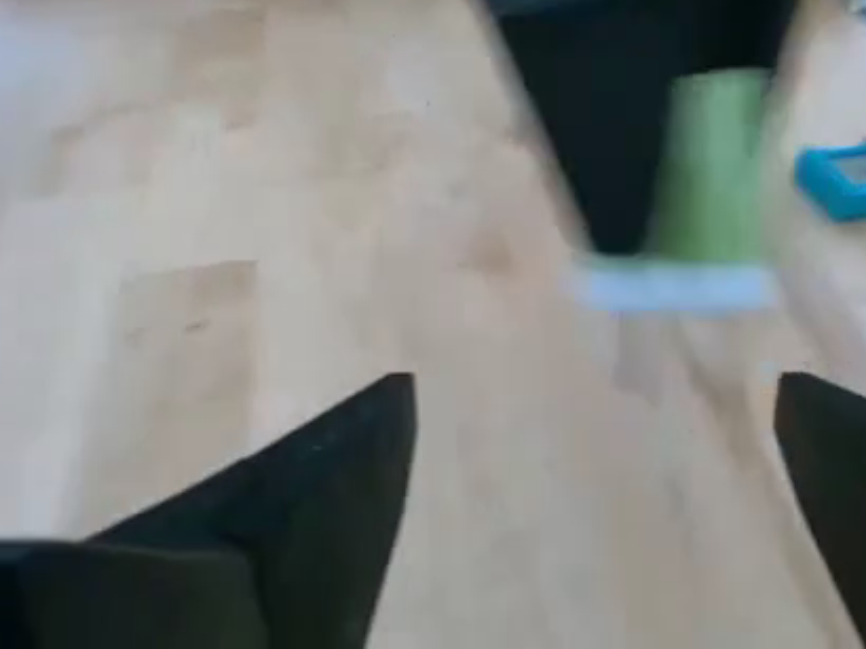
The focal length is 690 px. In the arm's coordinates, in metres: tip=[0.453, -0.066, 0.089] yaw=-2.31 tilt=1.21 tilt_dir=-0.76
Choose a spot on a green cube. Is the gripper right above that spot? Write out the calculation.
Green cube: pixel (714, 189)
Spot straight below the gripper: (592, 395)
Gap right in the image ≈ 0.015 m
Gap up in the image ≈ 0.011 m
Image right, in the arm's axes = (cos(yaw), sin(yaw)) = (cos(-2.31), sin(-2.31)) = (-0.674, -0.739)
Image up, in the arm's axes = (-sin(yaw), cos(yaw)) = (0.739, -0.674)
Move = gap right · image right + gap up · image up = 0.015 · (-0.674, -0.739) + 0.011 · (0.739, -0.674) = (-0.002, -0.018) m
Target = tip + move = (0.453, -0.066) + (-0.002, -0.018) = (0.451, -0.084) m
Distance to move = √((-0.002)² + (-0.018)²) = 0.018 m
Lined up (within 0.02 m)? 0.018 < 0.02, so yes
